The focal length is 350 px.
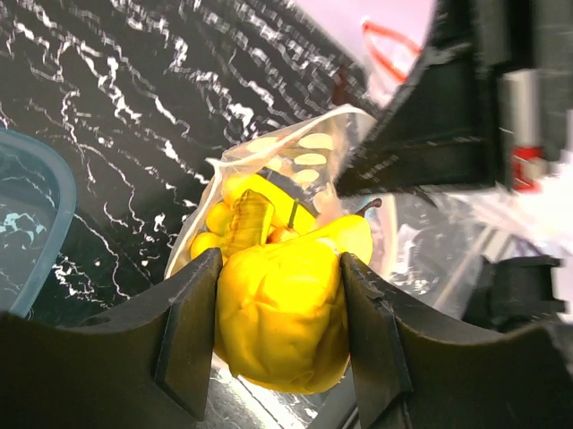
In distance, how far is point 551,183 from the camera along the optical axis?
1.442ft

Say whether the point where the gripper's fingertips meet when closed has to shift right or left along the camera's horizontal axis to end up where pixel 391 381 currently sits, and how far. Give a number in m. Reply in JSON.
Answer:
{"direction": "right", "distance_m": 0.025}

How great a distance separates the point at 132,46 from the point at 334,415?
0.567 meters

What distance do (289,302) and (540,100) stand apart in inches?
4.60

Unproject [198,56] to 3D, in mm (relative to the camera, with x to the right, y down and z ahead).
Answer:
(-139, -251, 539)

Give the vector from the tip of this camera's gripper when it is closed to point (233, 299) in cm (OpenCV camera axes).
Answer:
(-1.7, 1.0, -2.6)

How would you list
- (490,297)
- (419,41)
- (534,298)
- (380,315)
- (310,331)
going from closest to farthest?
(380,315) < (310,331) < (534,298) < (490,297) < (419,41)

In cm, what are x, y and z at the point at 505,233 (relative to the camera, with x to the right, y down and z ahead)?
(35.9, 2.6, 57.1)

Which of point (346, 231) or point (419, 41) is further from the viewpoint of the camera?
point (419, 41)

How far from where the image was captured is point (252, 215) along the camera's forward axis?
247mm

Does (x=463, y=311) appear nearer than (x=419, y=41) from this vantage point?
Yes

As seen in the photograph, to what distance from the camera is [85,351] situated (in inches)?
1.90

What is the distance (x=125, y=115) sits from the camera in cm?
46.4

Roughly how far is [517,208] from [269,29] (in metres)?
0.487

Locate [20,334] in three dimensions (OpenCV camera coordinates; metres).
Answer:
(-0.031, 0.014, 0.040)

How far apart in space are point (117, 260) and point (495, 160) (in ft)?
1.236

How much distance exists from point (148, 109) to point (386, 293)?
0.470 m

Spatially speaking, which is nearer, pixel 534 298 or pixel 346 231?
pixel 346 231

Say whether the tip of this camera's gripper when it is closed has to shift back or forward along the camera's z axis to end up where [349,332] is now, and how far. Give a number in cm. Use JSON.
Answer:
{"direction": "back", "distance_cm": 2.1}

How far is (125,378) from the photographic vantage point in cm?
6.1

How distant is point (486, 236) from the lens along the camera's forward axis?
1.783 ft

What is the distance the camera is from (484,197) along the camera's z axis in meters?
0.455

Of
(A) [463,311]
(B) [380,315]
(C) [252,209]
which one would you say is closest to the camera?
(B) [380,315]

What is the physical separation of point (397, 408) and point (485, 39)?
0.131 metres

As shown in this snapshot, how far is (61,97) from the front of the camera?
0.448 m

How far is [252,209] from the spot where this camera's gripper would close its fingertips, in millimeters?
106

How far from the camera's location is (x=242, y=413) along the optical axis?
365mm
